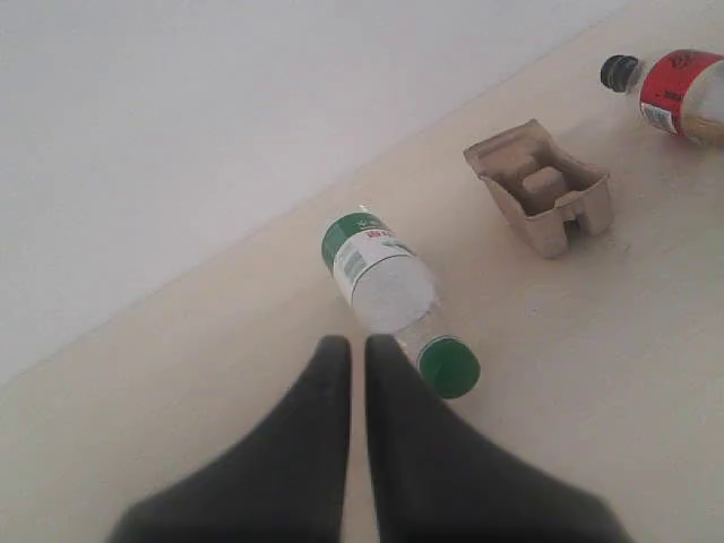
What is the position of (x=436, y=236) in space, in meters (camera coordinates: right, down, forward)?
(0.068, -0.008, 0.498)

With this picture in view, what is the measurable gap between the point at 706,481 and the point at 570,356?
0.097m

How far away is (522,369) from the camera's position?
0.342m

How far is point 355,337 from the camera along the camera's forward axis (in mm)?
439

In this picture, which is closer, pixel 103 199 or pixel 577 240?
pixel 577 240

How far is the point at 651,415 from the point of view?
28.4cm

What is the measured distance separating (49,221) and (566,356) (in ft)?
1.863

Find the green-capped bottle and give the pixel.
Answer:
(390, 293)

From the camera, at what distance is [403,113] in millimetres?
691

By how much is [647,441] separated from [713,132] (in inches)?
9.48

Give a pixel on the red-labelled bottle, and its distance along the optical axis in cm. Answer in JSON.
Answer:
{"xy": [679, 93], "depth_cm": 40.6}

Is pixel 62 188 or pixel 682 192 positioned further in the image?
pixel 62 188

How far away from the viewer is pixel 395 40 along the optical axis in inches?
25.58

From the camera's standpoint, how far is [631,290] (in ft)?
1.154

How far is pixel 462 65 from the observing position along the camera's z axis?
0.684m

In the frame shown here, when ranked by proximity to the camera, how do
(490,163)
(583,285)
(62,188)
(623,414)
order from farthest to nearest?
(62,188) → (490,163) → (583,285) → (623,414)

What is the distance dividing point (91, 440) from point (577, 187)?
0.460 m

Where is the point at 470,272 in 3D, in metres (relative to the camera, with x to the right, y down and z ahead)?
(0.087, 0.020, 0.438)

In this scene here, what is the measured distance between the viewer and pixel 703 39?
552 millimetres
